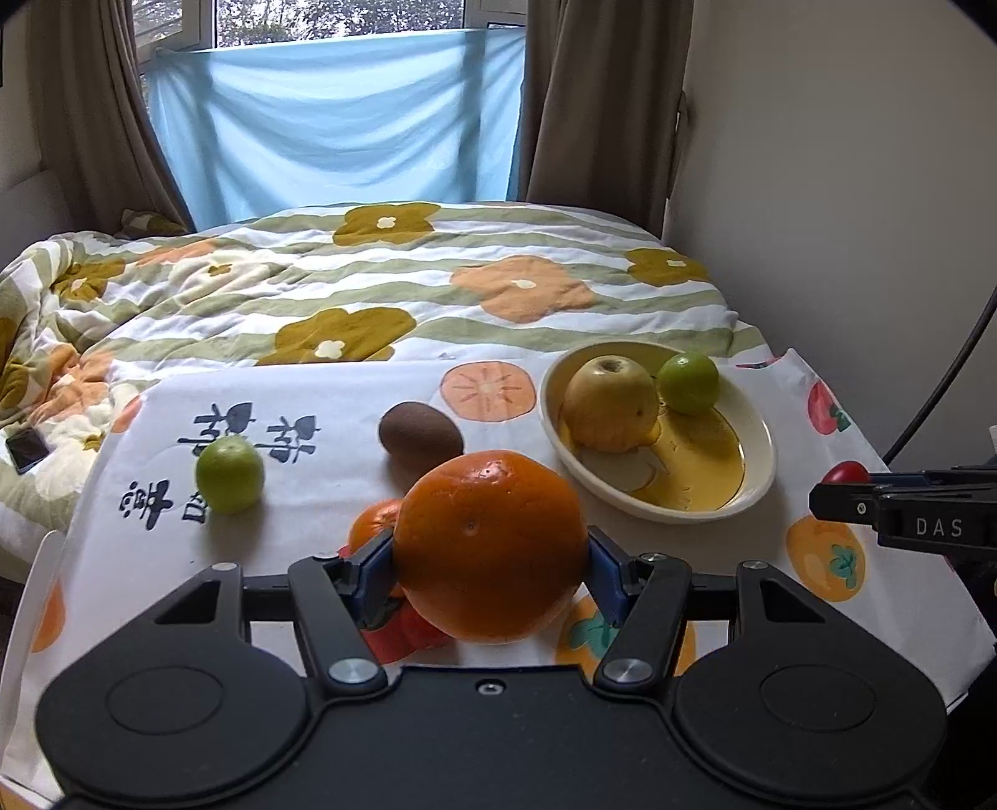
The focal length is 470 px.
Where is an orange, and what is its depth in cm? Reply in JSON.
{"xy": [490, 529], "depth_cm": 11.7}
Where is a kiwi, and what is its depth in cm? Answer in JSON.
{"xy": [417, 434], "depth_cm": 31.7}
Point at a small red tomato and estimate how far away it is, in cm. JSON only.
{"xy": [849, 471], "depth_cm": 17.8}
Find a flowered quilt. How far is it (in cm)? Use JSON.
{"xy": [101, 316], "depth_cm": 75.9}
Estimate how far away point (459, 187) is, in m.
1.475
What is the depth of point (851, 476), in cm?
17.6
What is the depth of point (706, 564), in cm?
28.6
